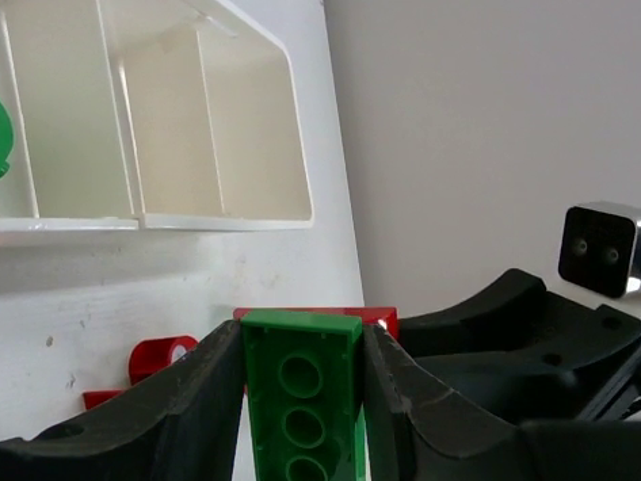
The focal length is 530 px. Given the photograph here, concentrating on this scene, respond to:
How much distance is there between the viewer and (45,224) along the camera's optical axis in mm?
185

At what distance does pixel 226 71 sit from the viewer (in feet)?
1.359

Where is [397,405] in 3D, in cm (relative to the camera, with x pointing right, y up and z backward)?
(1.3, -2.7, -8.5)

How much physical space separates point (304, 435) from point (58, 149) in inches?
8.29

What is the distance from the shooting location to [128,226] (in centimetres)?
22.2

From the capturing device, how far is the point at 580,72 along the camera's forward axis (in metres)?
0.749

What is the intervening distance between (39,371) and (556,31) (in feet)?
2.557

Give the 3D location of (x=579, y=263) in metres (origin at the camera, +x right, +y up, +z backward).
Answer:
(0.131, -0.012, -0.263)

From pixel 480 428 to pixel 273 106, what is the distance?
37.2cm

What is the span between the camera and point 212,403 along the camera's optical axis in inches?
3.91

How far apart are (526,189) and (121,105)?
1.947ft

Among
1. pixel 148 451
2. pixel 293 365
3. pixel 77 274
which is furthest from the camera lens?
pixel 77 274

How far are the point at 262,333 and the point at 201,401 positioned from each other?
0.049m

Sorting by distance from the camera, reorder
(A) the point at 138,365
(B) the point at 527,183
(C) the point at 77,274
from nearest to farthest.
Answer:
(C) the point at 77,274 < (A) the point at 138,365 < (B) the point at 527,183

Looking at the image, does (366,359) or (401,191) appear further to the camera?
(401,191)

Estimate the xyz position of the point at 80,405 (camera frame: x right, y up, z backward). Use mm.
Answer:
(-134, -93, -292)

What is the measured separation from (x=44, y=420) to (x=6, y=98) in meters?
0.168

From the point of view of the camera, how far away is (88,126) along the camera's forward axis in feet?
0.872

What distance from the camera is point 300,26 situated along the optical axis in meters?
0.735

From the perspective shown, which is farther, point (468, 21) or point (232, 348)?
point (468, 21)

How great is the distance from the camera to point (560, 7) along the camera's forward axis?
763 mm

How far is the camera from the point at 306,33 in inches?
29.94

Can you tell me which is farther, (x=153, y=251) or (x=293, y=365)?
(x=153, y=251)
